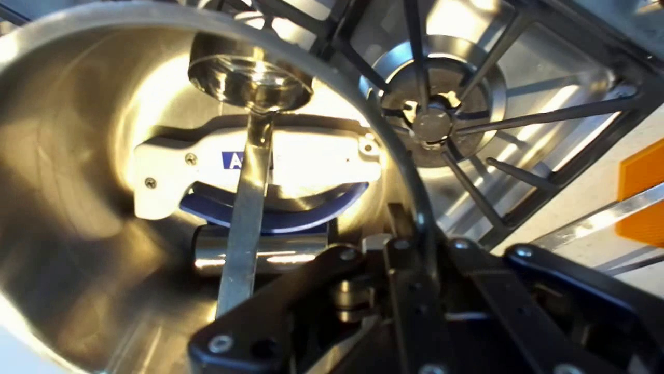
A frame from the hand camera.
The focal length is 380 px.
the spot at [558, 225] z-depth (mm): 455
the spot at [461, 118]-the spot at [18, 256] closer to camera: spot at [18, 256]
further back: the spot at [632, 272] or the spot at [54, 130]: spot at [632, 272]
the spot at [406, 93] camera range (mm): 360
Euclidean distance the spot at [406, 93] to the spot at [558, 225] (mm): 259
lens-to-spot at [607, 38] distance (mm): 312
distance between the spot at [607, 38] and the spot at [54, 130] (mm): 386
